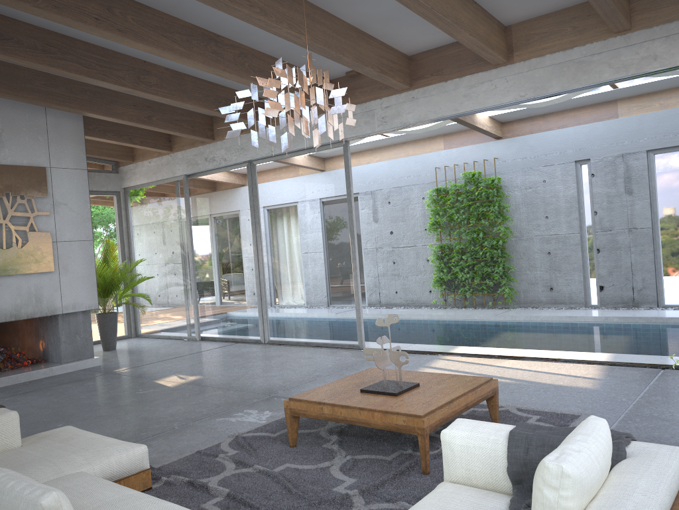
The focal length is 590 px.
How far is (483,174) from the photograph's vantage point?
35.8 feet

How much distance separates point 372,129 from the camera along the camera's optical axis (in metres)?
7.26

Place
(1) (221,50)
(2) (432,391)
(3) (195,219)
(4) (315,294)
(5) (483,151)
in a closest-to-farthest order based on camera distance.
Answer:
(2) (432,391)
(1) (221,50)
(4) (315,294)
(3) (195,219)
(5) (483,151)

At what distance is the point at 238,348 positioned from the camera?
8534 millimetres

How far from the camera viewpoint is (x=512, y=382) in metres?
5.38

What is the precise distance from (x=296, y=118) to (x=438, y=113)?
385 cm

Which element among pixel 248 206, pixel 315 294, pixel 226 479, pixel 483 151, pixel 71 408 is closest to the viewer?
pixel 226 479

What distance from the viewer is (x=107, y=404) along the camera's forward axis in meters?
5.75

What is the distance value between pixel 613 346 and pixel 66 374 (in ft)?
22.3

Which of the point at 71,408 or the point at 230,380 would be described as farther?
the point at 230,380

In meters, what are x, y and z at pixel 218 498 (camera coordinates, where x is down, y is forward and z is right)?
(1.36, 3.29, -0.68)

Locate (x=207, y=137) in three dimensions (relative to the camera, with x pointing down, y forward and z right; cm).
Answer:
(-178, 893, -201)

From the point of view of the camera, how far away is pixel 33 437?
3756mm

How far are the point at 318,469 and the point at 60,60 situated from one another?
489 cm

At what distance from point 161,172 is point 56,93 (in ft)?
9.56

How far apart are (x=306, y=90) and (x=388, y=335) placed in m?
6.27

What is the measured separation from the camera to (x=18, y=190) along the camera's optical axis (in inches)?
287

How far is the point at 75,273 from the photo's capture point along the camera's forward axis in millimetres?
7846

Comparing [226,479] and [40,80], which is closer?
[226,479]

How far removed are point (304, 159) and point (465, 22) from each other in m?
3.34

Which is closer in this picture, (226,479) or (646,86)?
(226,479)

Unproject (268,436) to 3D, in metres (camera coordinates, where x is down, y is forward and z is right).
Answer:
(1.33, 4.32, -0.52)

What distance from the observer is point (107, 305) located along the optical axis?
10.5m
